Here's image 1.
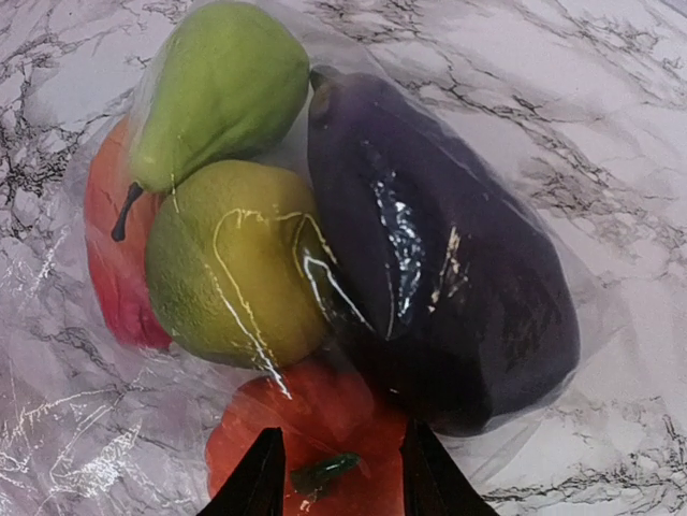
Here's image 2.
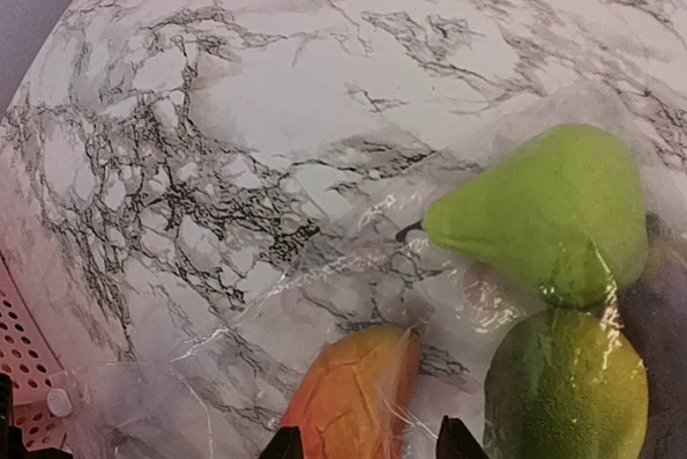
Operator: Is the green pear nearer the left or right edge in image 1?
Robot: left
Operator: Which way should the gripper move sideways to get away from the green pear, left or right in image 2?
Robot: left
